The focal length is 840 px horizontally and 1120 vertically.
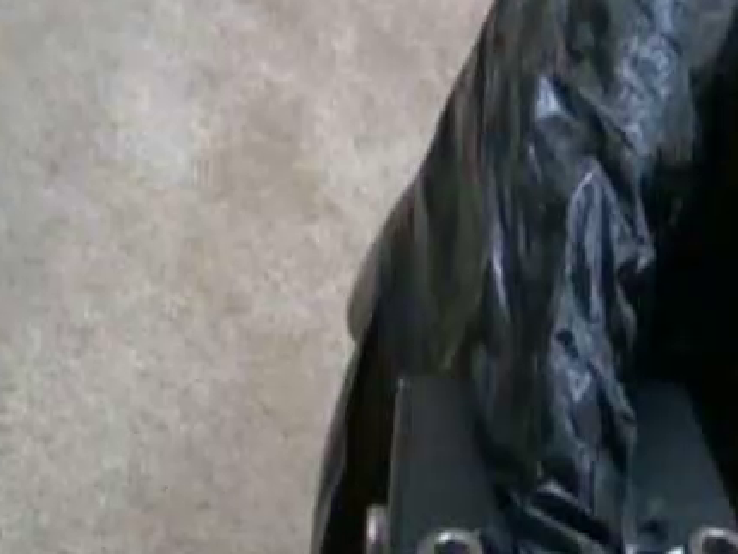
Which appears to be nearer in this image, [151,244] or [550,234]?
[550,234]

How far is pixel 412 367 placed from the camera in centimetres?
13.1

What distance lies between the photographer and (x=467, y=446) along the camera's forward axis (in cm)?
10.5

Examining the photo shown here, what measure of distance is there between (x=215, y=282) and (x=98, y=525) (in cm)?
14.8

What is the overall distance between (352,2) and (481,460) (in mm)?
691

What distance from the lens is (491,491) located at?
0.098 metres

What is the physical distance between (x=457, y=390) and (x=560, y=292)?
0.019 metres

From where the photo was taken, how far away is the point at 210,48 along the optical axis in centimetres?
65.2

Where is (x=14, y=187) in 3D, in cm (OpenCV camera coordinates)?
(-20.5, -3.8, 51.8)

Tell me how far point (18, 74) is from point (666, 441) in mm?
536

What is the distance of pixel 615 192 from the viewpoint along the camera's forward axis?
10.7cm

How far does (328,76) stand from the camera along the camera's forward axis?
2.283 ft

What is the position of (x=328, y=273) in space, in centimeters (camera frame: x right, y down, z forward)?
(-2.5, -0.1, 58.6)

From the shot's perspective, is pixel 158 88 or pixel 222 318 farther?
pixel 158 88

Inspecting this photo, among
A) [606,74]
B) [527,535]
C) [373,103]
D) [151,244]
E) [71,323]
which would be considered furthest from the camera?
[373,103]

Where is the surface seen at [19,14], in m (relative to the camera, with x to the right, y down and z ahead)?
(-0.227, -0.128, 0.589)

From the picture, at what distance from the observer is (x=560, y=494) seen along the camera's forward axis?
93 millimetres

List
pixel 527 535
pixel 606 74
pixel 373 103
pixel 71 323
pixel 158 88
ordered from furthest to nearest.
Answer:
pixel 373 103
pixel 158 88
pixel 71 323
pixel 606 74
pixel 527 535

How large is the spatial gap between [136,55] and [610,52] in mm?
544

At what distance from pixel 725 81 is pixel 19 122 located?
0.497 m

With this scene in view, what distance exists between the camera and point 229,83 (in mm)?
641

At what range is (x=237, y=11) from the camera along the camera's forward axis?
68.9 centimetres
